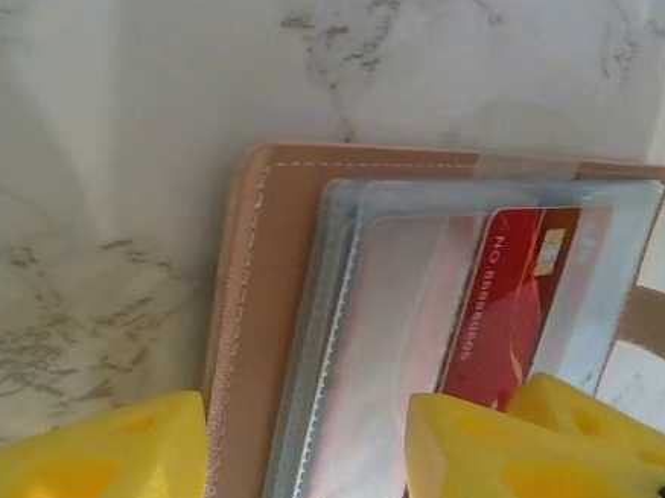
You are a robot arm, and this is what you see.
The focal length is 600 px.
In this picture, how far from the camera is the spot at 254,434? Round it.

About 0.10 m from the camera.

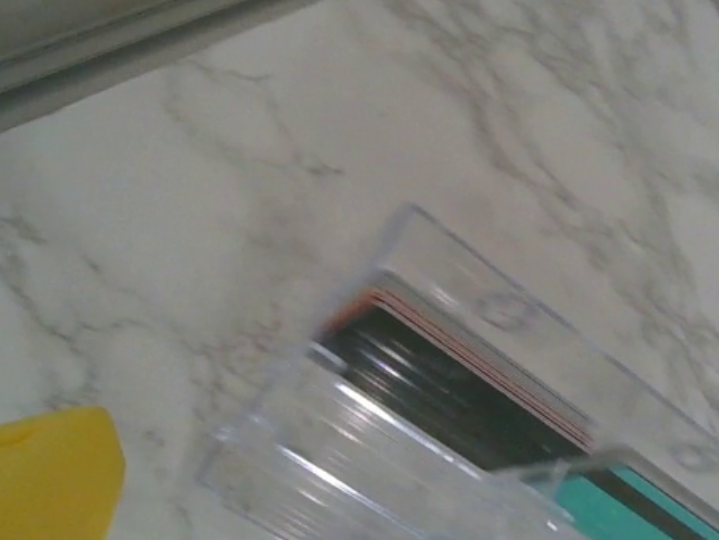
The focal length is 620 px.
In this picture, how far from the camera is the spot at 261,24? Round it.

About 0.29 m from the camera.

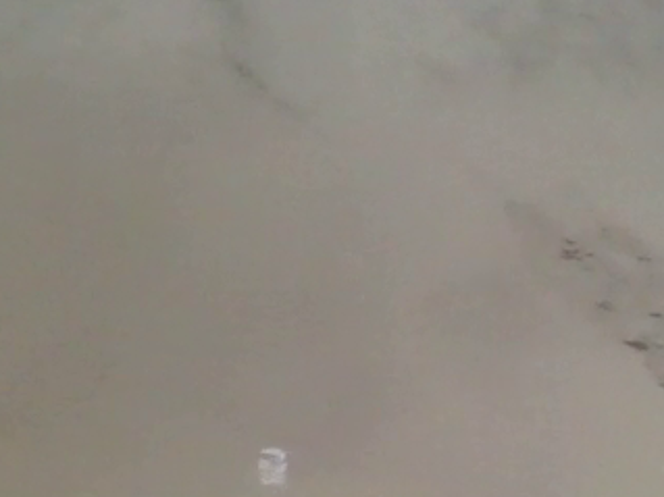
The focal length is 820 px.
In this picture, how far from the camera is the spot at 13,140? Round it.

About 0.12 m from the camera.

